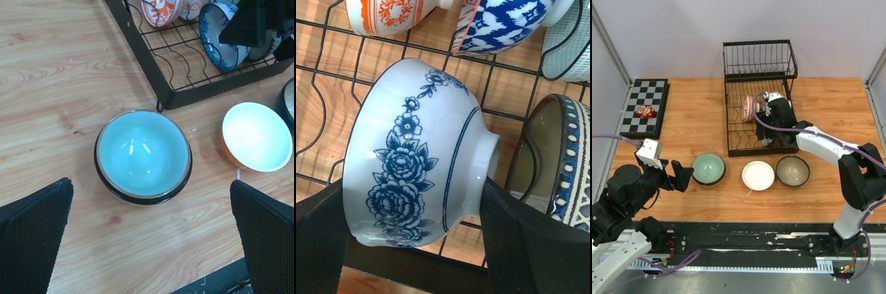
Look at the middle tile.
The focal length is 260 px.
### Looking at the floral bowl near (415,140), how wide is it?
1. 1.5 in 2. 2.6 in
2

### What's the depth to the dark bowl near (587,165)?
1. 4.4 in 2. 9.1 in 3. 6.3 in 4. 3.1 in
1

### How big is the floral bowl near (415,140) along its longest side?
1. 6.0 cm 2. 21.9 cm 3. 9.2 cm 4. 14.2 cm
3

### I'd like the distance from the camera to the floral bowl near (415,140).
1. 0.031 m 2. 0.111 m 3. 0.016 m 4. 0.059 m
2

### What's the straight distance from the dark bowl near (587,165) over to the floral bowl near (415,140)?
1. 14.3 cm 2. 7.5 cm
2

